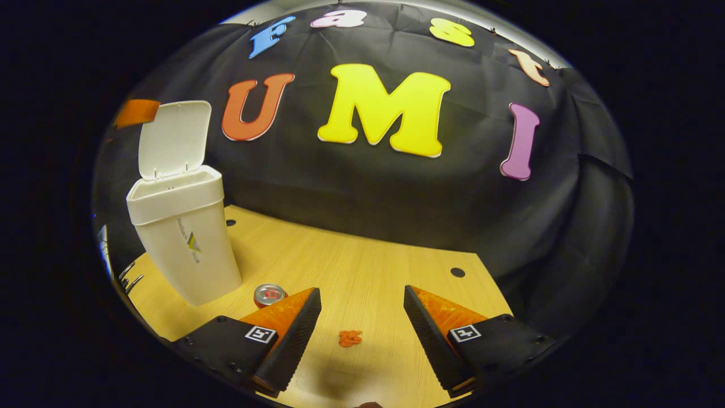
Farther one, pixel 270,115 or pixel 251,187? pixel 251,187
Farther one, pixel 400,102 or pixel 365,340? pixel 400,102
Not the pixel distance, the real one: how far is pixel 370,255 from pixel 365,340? roughly 31.6 cm
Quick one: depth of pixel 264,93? roughly 42.8 cm
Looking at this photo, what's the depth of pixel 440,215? roughly 58.4 cm
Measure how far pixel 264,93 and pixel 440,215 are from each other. roughly 79.6 cm
